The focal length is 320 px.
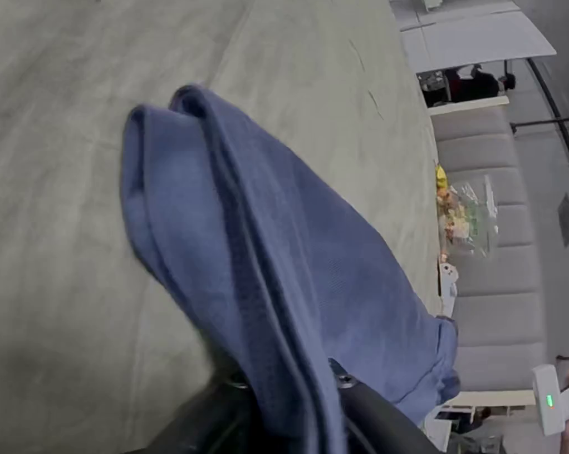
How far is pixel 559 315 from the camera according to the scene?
427.9 cm

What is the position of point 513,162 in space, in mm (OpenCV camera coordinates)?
(860, -242, 976)

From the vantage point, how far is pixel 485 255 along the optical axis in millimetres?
798

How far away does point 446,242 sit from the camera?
90.0 centimetres

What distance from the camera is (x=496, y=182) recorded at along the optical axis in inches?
38.79

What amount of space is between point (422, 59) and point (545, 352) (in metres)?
2.790

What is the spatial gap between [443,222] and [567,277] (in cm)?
605.4

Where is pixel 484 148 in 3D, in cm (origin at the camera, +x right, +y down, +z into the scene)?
(77.8, -30.6, 105.1)

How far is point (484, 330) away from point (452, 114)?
35.03 inches

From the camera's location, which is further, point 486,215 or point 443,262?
point 443,262

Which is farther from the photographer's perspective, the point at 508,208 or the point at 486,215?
the point at 508,208

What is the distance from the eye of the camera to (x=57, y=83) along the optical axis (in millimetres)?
63

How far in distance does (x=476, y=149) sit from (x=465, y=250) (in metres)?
0.478

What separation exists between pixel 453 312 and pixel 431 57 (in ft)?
8.669

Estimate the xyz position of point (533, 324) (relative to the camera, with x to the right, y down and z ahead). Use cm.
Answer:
(77.2, 30.7, 75.5)

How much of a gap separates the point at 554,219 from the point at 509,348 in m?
6.307

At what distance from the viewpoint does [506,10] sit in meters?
2.326

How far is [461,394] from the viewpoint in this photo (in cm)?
76.6

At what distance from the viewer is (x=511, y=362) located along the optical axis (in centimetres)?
74.4

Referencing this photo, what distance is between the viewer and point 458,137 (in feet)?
3.700
